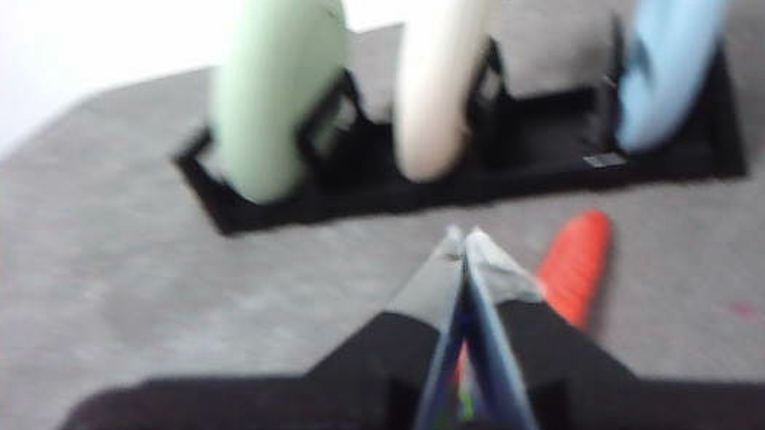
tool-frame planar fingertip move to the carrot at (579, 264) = 2.4 in right, then 4.9 in down
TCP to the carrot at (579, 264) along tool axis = 7.3 in
